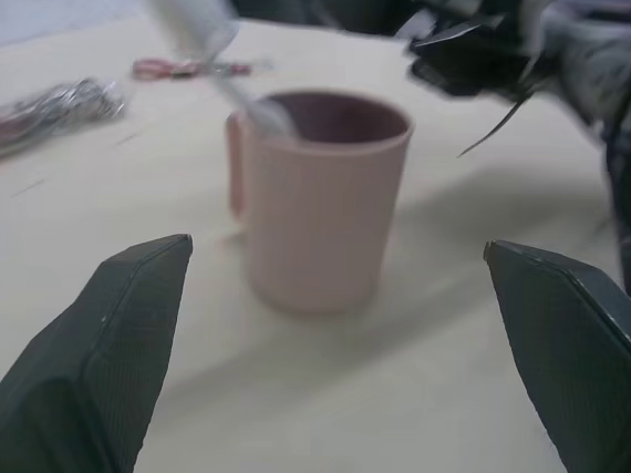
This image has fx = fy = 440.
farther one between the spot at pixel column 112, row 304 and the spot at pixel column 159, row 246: the spot at pixel column 159, row 246
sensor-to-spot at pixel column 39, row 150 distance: 386 millimetres
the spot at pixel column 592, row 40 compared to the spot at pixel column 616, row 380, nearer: the spot at pixel column 616, row 380
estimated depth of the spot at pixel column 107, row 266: 76 millimetres
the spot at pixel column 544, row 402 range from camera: 78 millimetres
